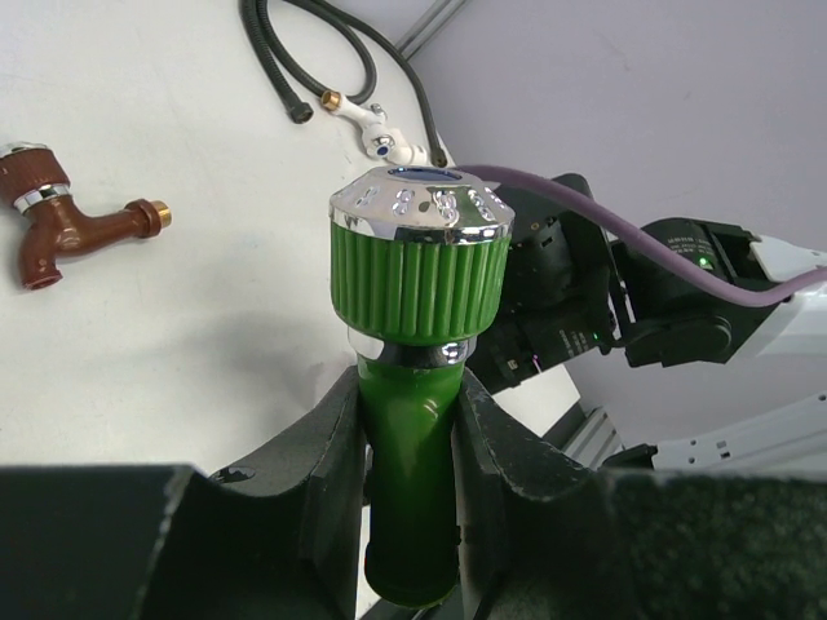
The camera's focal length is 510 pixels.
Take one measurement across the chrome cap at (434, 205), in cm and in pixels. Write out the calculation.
Real size ≈ 3.7 cm
Opposite edges: (331, 200), (510, 209)
Size in pixels = √((510 − 331)² + (209 − 200)²) = 179 px
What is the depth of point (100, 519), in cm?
3.2
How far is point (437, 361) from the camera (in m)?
0.109
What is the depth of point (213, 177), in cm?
44.1
